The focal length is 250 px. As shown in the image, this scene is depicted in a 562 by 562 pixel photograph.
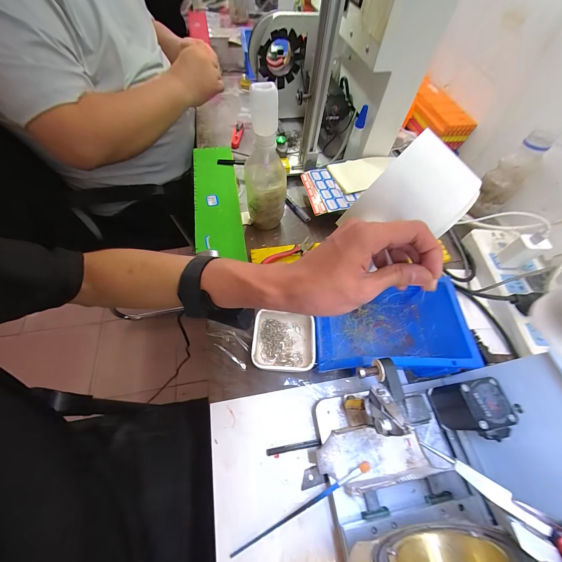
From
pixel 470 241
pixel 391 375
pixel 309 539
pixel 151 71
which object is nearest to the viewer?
pixel 391 375

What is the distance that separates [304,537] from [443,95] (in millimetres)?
854

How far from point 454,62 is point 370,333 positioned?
63.8cm

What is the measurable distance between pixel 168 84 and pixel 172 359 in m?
0.933

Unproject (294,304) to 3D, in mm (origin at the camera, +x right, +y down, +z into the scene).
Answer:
(11, 19, 202)

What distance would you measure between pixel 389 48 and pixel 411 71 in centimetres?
6.3

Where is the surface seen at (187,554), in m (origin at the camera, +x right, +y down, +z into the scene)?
(-0.118, 0.346, 0.316)

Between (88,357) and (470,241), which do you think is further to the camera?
(88,357)

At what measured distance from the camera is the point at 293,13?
470 millimetres

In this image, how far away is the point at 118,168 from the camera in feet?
1.871

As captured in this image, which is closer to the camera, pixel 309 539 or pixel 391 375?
pixel 391 375

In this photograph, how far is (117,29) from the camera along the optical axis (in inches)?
17.89

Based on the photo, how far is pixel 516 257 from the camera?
392 mm

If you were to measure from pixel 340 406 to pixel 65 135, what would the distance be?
21.95 inches

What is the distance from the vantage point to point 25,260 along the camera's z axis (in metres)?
0.233

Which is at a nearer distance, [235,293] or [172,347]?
[235,293]

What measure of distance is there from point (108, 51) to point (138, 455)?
2.200ft

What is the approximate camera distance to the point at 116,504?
1.038ft

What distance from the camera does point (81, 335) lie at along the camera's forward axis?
1027 mm

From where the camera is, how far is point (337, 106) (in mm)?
505

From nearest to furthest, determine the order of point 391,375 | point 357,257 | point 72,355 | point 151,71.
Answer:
1. point 357,257
2. point 391,375
3. point 151,71
4. point 72,355

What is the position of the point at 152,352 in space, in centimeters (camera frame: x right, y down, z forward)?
(-54.4, 30.0, 105.3)

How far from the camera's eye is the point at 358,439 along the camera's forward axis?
28.6 centimetres
